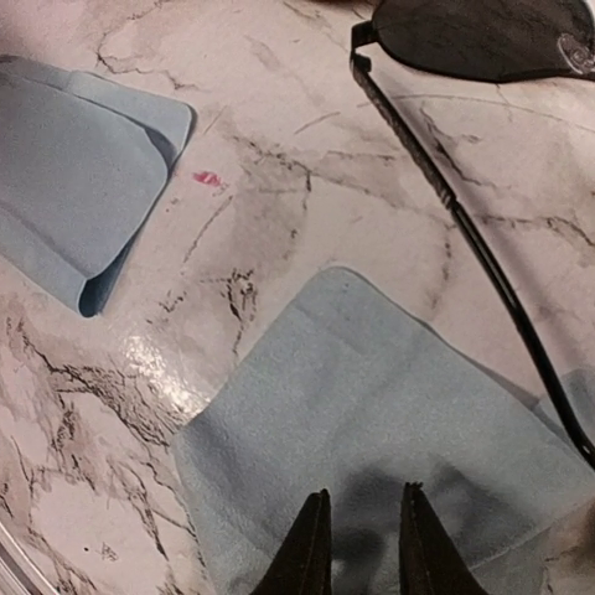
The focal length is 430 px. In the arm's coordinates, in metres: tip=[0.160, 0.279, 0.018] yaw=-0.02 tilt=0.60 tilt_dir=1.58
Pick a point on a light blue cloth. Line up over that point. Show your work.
Light blue cloth: at (384, 422)
Spot straight below the gripper: (365, 502)
Offset right in the image ≈ 0.006 m
Offset up in the image ≈ 0.022 m
Image right, in the arm's axes = (cos(yaw), sin(yaw)) = (cos(-0.02), sin(-0.02)) = (1.000, -0.020)
Image up, in the arm's axes = (-sin(yaw), cos(yaw)) = (0.020, 1.000)
Move = offset right * image right + offset up * image up = 0.006 * (1.000, -0.020) + 0.022 * (0.020, 1.000) = (0.006, 0.022) m
Target = tip + move = (0.160, 0.279) + (0.006, 0.022) = (0.166, 0.301) m
Length of the move = sqrt(0.006^2 + 0.022^2) = 0.023 m
Lined up to begin with (within 0.02 m)? 0.023 >= 0.02, so no
